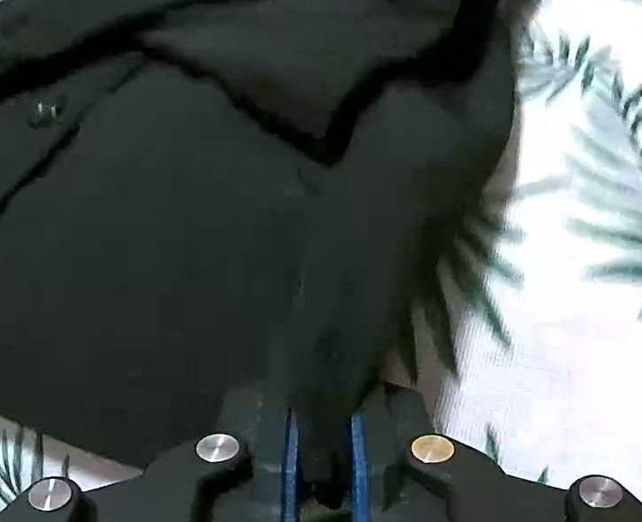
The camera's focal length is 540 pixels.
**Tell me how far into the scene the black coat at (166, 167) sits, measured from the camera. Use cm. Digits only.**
18.7

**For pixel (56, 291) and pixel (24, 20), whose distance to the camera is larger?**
pixel (24, 20)

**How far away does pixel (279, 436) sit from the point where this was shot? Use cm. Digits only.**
9.0

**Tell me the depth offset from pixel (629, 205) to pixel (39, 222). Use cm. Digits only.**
3.0

